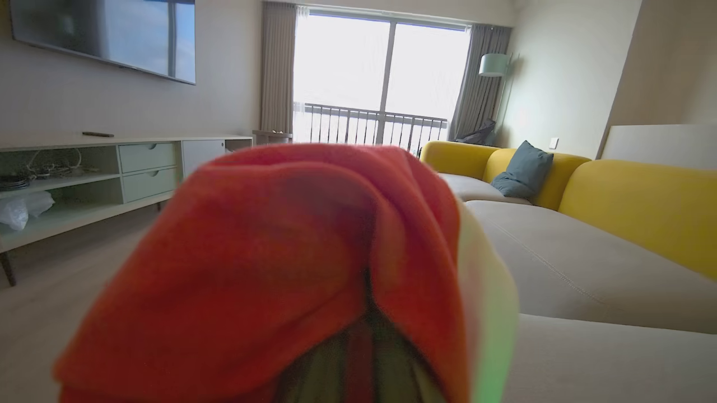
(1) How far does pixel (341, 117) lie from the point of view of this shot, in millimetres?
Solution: 3580mm
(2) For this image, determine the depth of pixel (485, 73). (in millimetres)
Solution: 3027mm
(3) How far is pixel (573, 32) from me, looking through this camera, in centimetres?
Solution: 205.2cm
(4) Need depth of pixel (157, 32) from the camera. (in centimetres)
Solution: 164.7cm
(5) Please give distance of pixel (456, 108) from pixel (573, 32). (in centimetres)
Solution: 136.7cm
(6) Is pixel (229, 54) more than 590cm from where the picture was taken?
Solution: no
